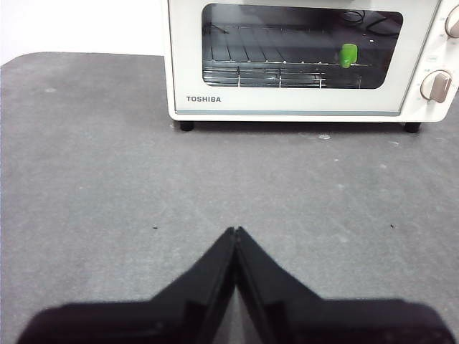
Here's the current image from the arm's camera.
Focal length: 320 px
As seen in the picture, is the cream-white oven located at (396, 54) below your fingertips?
no
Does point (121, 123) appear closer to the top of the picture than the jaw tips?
yes
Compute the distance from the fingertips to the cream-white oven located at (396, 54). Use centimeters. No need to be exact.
about 36 cm
